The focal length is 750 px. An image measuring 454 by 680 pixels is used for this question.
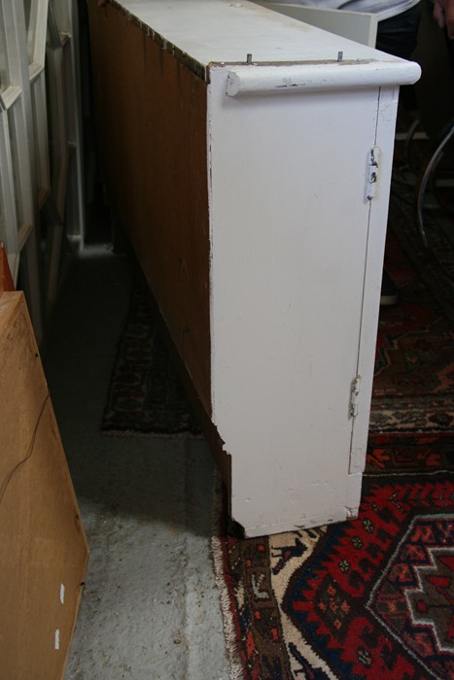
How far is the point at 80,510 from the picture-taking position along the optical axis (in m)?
1.41

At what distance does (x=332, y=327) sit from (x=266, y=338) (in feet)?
0.36

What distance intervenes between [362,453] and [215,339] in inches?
14.4

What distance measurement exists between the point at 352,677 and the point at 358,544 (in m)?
0.28

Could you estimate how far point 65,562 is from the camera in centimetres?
114

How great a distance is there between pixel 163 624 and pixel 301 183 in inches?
27.8

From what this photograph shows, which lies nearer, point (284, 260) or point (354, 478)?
point (284, 260)

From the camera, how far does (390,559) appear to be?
1296 millimetres

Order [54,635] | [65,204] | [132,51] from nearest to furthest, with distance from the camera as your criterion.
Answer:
[54,635]
[132,51]
[65,204]

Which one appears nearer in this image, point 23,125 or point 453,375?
point 23,125

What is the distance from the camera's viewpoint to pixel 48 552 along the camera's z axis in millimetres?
1038

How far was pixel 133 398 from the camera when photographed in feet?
5.79

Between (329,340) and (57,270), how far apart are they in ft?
3.65

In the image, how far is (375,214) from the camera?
3.72 feet

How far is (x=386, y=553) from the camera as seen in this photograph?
4.30ft

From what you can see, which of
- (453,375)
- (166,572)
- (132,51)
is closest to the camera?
(166,572)

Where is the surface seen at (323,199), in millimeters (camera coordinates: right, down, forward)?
(140, -205, 1102)

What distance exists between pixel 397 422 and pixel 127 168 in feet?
2.93

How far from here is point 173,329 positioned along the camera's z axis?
155cm

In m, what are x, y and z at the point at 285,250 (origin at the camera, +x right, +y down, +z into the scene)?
(0.09, -0.13, 1.12)

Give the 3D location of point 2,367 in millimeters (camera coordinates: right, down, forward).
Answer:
(-266, 33, 893)

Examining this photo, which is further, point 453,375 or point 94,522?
point 453,375

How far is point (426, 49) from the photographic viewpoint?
97.9 inches
